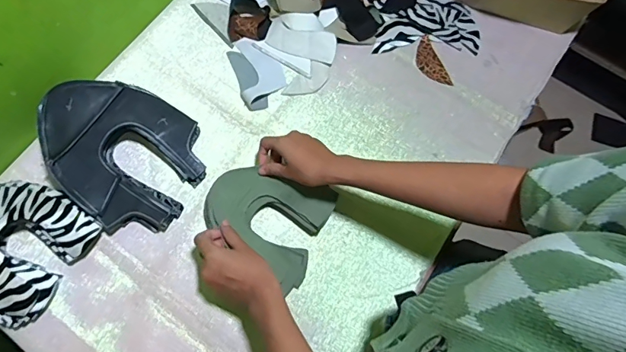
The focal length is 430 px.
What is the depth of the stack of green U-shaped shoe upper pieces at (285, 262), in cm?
62.4
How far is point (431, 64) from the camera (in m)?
0.736
